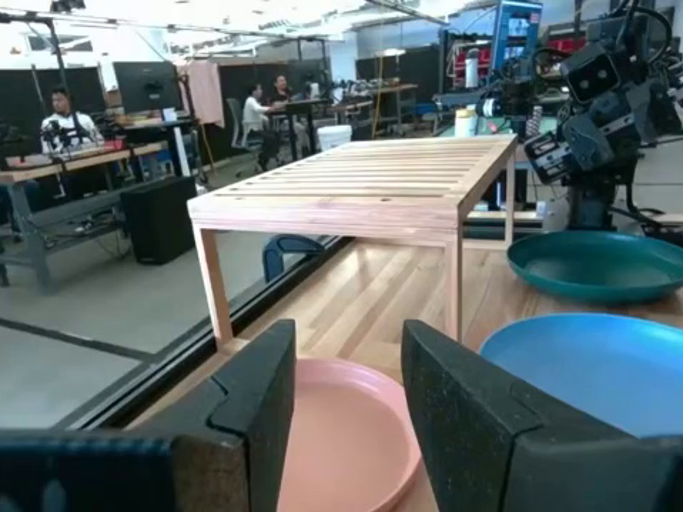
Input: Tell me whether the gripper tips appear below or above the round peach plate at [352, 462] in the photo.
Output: Above.
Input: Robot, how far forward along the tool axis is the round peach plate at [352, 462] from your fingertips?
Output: 16.6 centimeters.
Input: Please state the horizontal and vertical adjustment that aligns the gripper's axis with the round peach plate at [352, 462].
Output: Right by 1.8 centimeters, down by 19.6 centimeters.
